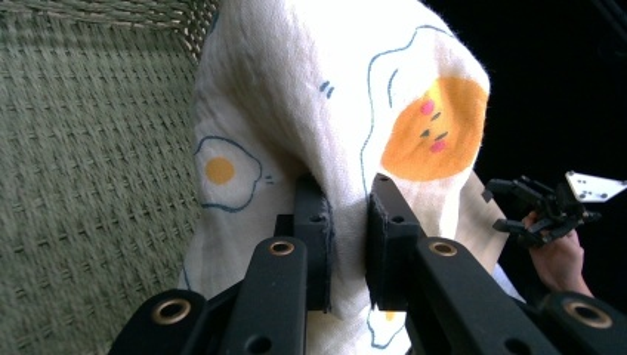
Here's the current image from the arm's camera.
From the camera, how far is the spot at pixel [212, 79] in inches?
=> 3.9in.
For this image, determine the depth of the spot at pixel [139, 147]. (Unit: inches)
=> 10.5in.
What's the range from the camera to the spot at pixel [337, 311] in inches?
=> 3.7in.
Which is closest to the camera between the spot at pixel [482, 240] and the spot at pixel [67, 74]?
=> The spot at pixel [67, 74].
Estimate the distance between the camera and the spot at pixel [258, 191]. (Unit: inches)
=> 4.2in.
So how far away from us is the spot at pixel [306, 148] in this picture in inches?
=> 3.5in.
